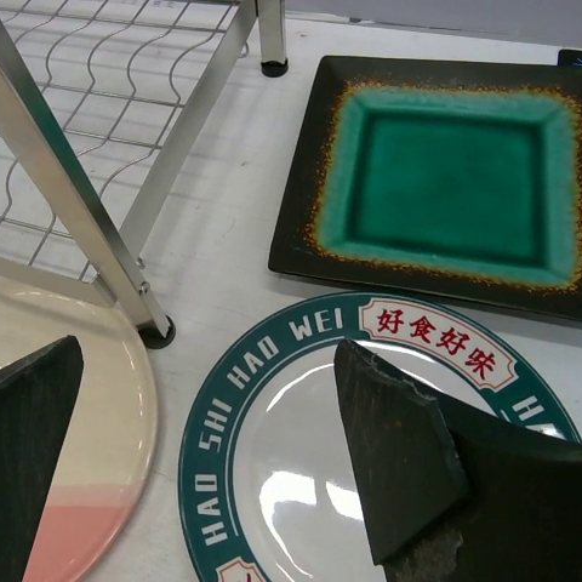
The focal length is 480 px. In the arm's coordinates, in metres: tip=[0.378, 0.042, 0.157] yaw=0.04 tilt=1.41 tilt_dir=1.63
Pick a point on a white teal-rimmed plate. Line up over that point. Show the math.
White teal-rimmed plate: at (268, 497)
Spot straight below the gripper: (247, 445)
Gap right in the image ≈ 0.011 m
Gap up in the image ≈ -0.026 m
Image right, in the arm's axes = (cos(yaw), sin(yaw)) = (cos(0.04), sin(0.04)) = (0.999, 0.040)
Image up, in the arm's axes = (-sin(yaw), cos(yaw)) = (-0.040, 0.999)
Move = gap right × image right + gap up × image up = 0.011 × (0.999, 0.040) + (-0.026) × (-0.040, 0.999) = (0.012, -0.026) m
Target = tip + move = (0.378, 0.042) + (0.012, -0.026) = (0.390, 0.016) m
Distance to move = √(0.012² + (-0.026)²) = 0.029 m
Lined up before moving (within 0.02 m)? 0.029 ≥ 0.02, so no
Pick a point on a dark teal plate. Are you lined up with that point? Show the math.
Dark teal plate: at (446, 178)
Spot straight below the gripper: (247, 445)
Gap right in the image ≈ 0.140 m
Gap up in the image ≈ 0.172 m
Image right, in the arm's axes = (cos(yaw), sin(yaw)) = (cos(0.04), sin(0.04)) = (0.999, 0.040)
Image up, in the arm's axes = (-sin(yaw), cos(yaw)) = (-0.040, 0.999)
Move = gap right × image right + gap up × image up = 0.140 × (0.999, 0.040) + 0.172 × (-0.040, 0.999) = (0.133, 0.177) m
Target = tip + move = (0.378, 0.042) + (0.133, 0.177) = (0.511, 0.219) m
Distance to move = √(0.133² + 0.177²) = 0.221 m
Lined up (within 0.02 m)? 0.221 ≥ 0.02, so no
